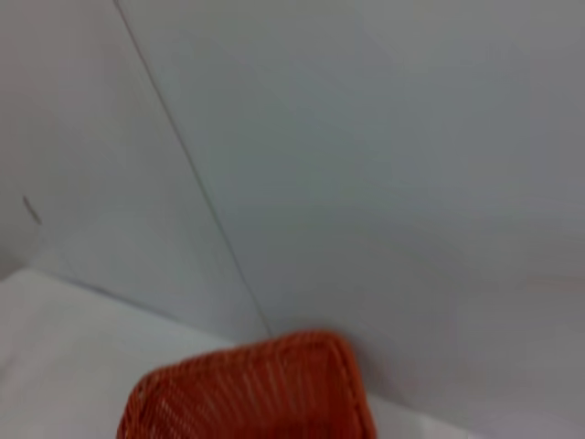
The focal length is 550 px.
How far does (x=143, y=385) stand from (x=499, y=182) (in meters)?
0.347

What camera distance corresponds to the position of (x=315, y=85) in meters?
0.322

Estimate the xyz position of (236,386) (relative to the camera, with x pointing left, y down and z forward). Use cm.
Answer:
(5.5, 14.7, 49.3)

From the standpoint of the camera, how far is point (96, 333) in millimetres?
730

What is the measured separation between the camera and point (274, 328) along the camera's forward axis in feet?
1.788

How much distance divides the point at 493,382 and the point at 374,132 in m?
0.211

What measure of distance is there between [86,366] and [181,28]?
1.569ft

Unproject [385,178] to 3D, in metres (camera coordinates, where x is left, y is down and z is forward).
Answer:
(-0.053, -0.026, 0.336)

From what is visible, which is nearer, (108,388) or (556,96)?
(556,96)

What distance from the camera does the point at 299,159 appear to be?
37.0 cm

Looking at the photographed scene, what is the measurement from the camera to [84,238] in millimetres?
692

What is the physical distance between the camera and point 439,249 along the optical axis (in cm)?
34.7

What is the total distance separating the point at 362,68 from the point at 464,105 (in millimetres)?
58

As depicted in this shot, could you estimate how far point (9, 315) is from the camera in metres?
0.826

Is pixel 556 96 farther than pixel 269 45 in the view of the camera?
No

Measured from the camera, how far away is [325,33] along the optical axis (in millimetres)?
297

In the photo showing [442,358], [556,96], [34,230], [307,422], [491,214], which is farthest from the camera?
[34,230]

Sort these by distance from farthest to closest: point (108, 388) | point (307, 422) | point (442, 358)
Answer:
1. point (108, 388)
2. point (307, 422)
3. point (442, 358)

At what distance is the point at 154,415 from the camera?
1.584 feet

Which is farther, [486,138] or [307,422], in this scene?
[307,422]

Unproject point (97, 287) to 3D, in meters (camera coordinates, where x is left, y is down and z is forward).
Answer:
(0.283, 0.094, 0.784)

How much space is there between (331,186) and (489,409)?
21.6 cm

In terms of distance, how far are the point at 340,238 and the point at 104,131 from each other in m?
0.244
